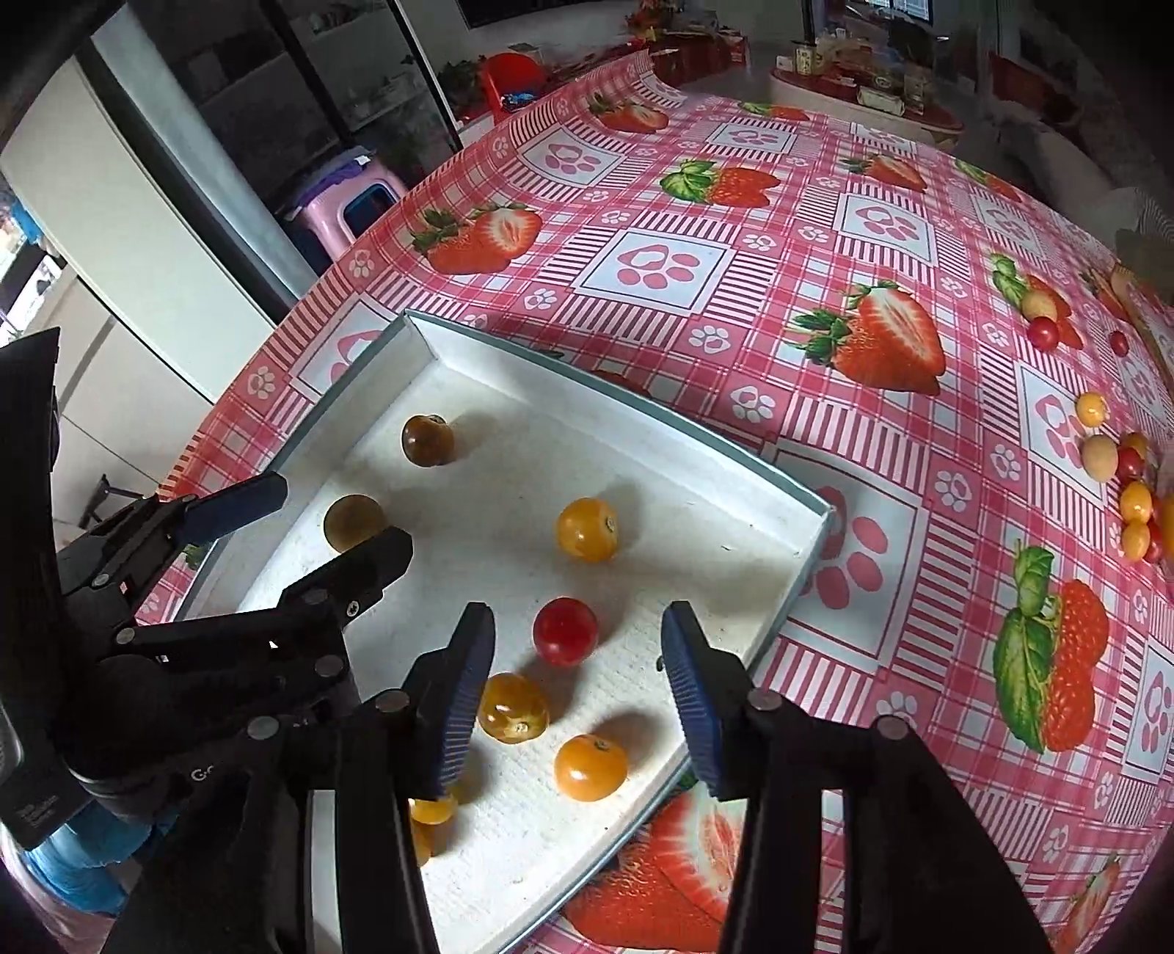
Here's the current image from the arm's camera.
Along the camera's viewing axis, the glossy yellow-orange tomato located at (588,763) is 0.115 m out.
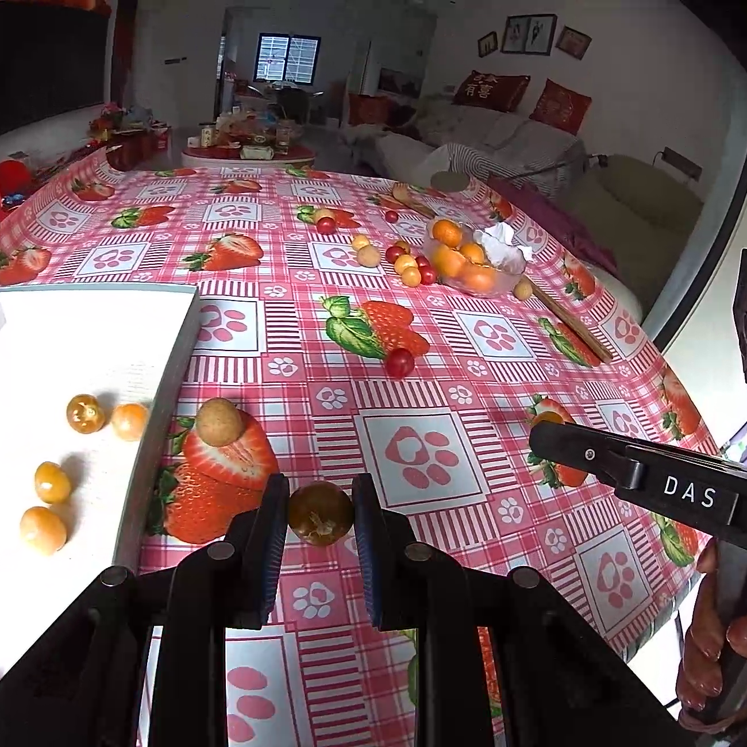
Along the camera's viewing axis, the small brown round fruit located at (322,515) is 0.111 m out.
